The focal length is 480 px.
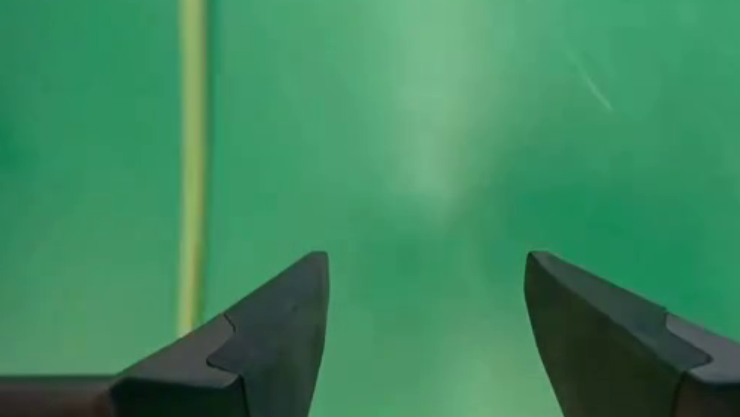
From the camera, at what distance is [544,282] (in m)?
0.095

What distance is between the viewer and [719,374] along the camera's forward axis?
56 mm

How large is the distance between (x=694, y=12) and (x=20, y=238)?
0.256 metres

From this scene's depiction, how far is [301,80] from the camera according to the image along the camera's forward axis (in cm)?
16.3

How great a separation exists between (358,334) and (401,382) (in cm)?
2.1

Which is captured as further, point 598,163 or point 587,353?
point 598,163

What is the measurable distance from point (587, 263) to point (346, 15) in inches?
4.30

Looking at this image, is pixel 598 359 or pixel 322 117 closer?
pixel 598 359

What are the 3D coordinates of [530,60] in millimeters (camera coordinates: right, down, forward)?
(48, -45, 141)

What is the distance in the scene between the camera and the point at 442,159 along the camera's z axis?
15.1 centimetres

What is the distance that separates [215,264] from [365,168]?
6.6cm

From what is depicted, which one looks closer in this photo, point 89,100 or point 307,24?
point 307,24

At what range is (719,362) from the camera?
0.059 meters

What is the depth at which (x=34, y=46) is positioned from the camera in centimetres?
19.7

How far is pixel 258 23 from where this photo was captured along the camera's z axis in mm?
167

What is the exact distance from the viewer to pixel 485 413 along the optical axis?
0.498ft

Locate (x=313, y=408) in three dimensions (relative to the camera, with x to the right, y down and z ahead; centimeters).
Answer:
(-1.9, 6.9, 16.9)

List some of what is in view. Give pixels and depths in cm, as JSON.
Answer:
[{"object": "stem", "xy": [189, 125], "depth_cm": 17.7}]
